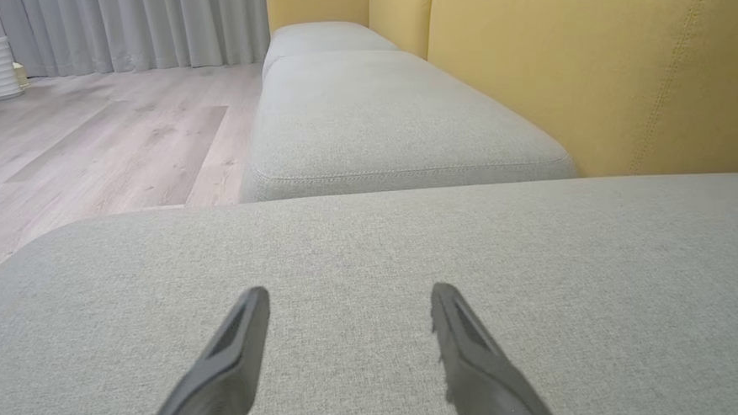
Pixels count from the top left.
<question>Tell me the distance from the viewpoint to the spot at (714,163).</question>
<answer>671 millimeters</answer>
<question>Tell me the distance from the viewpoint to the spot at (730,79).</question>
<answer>609 millimeters</answer>
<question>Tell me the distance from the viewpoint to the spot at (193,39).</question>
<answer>3470 millimeters</answer>
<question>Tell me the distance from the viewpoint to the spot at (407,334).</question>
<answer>270 millimeters</answer>
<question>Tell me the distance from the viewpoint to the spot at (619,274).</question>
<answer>326 millimeters</answer>
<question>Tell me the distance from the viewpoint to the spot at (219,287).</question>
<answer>317 millimeters</answer>
